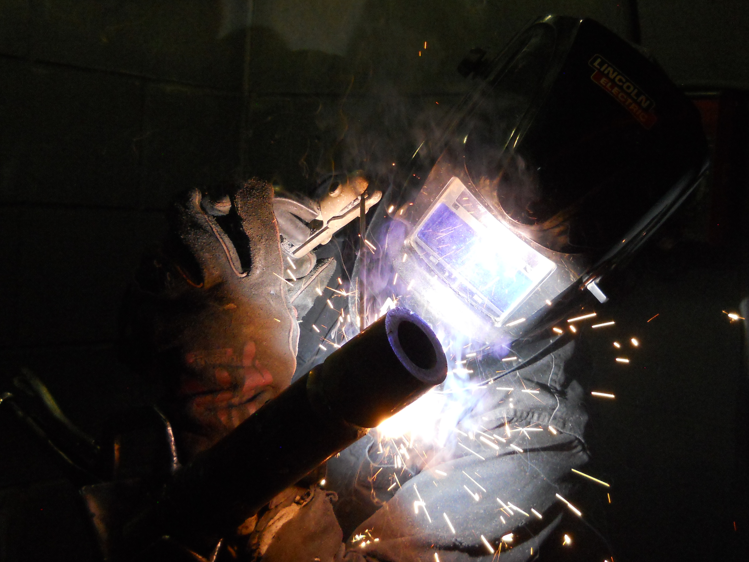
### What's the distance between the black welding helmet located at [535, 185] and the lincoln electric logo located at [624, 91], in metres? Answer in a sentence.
The straight-line distance between the black welding helmet located at [535, 185] and the lincoln electric logo located at [624, 91] is 0.10 m.

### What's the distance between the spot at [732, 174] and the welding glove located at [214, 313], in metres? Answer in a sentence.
The straight-line distance between the spot at [732, 174] and the welding glove located at [214, 313] is 0.52 m.

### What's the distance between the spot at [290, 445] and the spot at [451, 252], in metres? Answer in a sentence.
The straight-line distance between the spot at [290, 445] and the spot at [451, 252] is 0.23 m.

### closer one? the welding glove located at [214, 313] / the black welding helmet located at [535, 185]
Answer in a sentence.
Of the welding glove located at [214, 313] and the black welding helmet located at [535, 185], the shallower in depth is the black welding helmet.

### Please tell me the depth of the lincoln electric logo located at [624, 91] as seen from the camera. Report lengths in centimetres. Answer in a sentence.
Relative to the camera, the lincoln electric logo located at [624, 91] sits at a depth of 55 cm.

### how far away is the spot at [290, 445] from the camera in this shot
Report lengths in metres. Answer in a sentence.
The distance between the lens and the spot at [290, 445] is 0.43 m.

